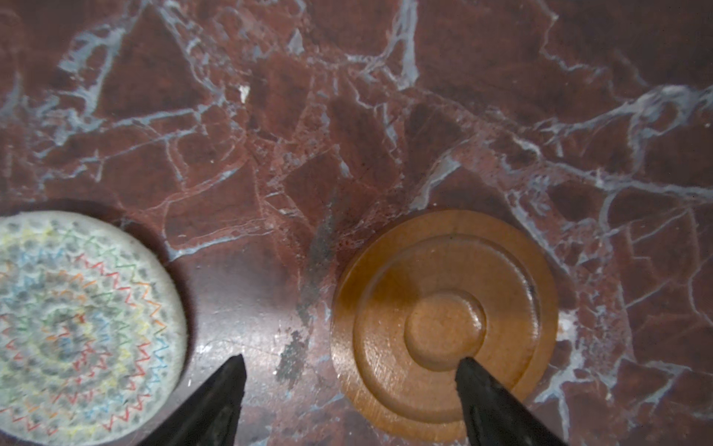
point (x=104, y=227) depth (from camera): 106 mm
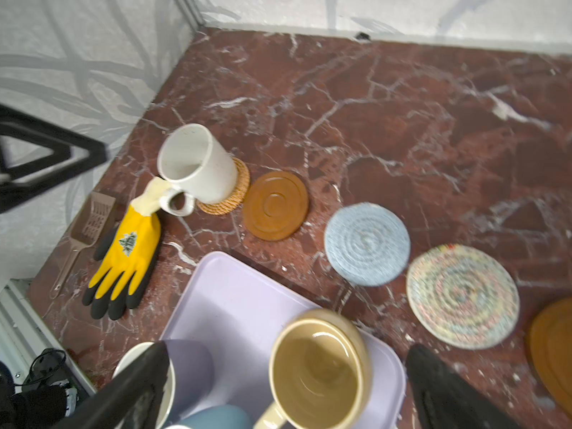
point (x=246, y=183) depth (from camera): 416 mm
